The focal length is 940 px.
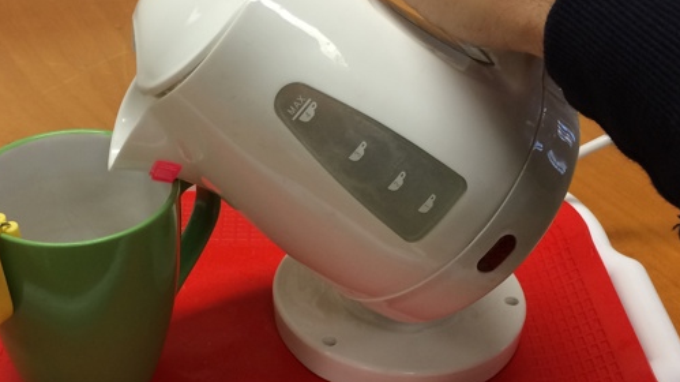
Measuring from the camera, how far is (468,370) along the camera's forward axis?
49 cm

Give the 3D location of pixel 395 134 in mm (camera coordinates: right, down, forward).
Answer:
(23, -24, 398)

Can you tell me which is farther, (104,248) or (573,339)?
(573,339)

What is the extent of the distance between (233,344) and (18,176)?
15cm

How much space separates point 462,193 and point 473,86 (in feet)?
0.15

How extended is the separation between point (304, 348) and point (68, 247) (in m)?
0.15

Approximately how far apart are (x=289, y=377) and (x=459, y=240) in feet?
0.42

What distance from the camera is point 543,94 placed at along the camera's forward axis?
443mm

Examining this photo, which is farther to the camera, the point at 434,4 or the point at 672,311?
the point at 672,311

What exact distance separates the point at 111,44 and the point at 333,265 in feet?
1.38

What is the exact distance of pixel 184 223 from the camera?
0.58 meters

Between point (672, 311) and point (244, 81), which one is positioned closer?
point (244, 81)

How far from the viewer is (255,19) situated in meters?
0.38

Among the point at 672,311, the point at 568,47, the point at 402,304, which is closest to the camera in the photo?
the point at 568,47

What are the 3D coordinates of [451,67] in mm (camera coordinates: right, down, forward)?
(48, -53, 411)

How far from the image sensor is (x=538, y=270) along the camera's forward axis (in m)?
0.58

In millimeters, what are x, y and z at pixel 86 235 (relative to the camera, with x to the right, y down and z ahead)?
(-134, 23, 486)

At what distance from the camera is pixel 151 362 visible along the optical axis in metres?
0.47

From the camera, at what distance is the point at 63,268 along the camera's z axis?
395 millimetres

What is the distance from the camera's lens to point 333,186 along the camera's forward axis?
407 millimetres

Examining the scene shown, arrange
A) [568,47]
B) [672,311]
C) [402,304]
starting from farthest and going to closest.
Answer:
[672,311] → [402,304] → [568,47]

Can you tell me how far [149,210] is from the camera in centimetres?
47

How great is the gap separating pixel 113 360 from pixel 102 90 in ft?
1.10
